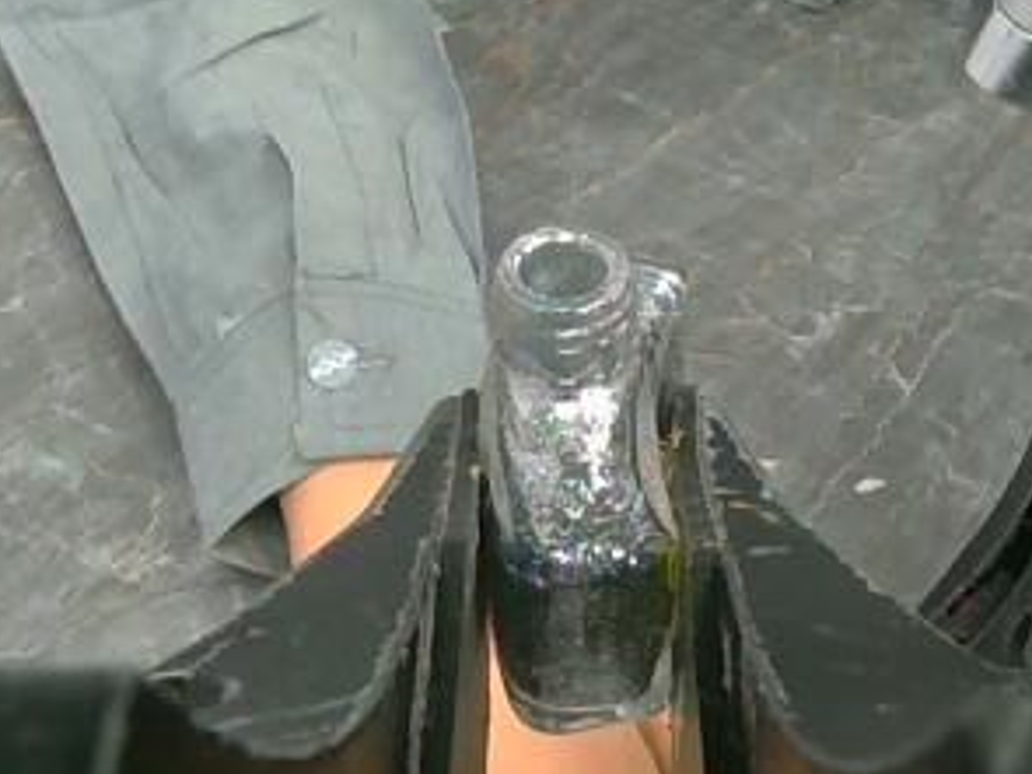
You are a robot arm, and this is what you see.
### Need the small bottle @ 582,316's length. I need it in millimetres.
44 mm

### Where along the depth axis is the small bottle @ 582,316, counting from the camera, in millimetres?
117 mm

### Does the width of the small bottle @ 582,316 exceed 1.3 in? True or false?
false

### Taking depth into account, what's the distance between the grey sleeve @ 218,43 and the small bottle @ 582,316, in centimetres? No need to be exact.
34 cm

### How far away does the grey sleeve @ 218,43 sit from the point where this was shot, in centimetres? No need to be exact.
43 cm

